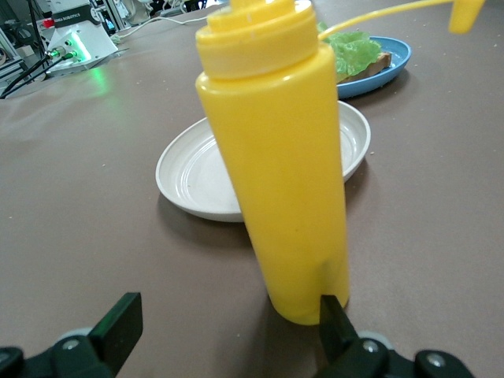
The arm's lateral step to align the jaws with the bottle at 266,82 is 1.4 cm to the right.
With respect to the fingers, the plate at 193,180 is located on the left.
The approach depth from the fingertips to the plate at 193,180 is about 13.4 cm.
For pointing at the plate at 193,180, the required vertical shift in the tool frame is up.
